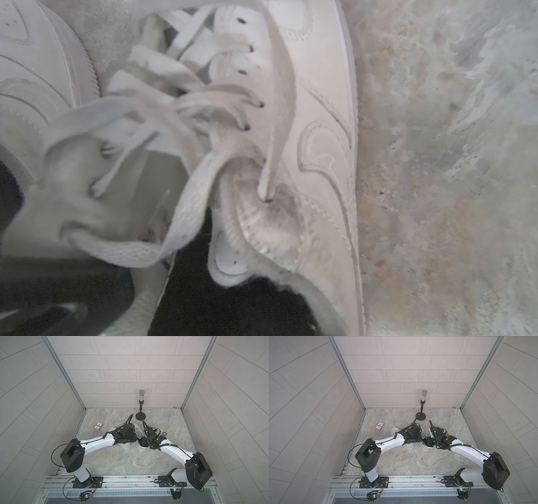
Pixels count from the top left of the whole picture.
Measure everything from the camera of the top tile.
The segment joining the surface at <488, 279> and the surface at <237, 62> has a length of 16 centimeters.
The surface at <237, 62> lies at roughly 12 centimeters from the camera.
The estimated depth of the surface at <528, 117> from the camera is 16 centimeters.
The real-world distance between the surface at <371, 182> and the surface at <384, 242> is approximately 3 centimeters.
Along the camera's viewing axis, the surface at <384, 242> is 17 centimeters out.
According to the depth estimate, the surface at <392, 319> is 16 centimeters from the camera.
